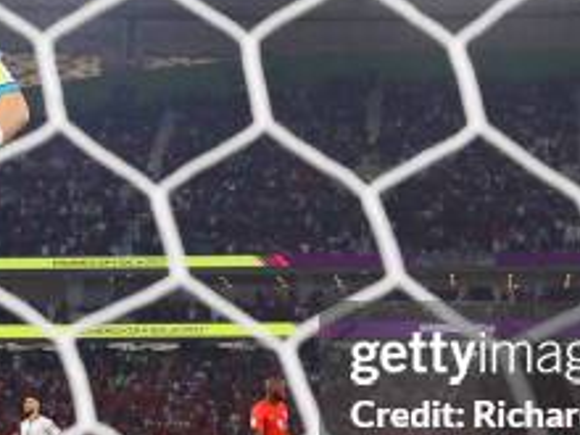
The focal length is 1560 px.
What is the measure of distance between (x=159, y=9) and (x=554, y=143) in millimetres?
7600

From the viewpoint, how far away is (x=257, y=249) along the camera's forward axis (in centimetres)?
2604

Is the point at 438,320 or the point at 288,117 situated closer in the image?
the point at 438,320

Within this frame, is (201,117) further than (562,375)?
Yes

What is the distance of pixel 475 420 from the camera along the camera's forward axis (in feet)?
60.1

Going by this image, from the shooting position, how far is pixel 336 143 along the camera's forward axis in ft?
89.8

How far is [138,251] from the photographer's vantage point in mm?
25861

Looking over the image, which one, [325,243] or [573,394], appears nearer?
[573,394]

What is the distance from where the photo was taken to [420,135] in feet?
89.3

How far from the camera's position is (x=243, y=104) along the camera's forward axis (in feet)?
91.2

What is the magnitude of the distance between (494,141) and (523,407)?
16.7m

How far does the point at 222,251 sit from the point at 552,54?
770 cm

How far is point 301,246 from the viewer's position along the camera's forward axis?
84.8 ft

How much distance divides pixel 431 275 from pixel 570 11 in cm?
741

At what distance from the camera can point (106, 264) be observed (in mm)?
24597

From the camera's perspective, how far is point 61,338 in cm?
225

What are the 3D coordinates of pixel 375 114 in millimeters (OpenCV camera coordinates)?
(1527, -1844, 28188)

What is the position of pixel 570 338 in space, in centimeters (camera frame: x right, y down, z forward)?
(345, 150, 1962)

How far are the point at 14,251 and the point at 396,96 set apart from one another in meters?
7.67

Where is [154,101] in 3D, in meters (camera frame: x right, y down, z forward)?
(-2.49, -2.13, 28.58)

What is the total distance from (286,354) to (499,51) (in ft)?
91.1
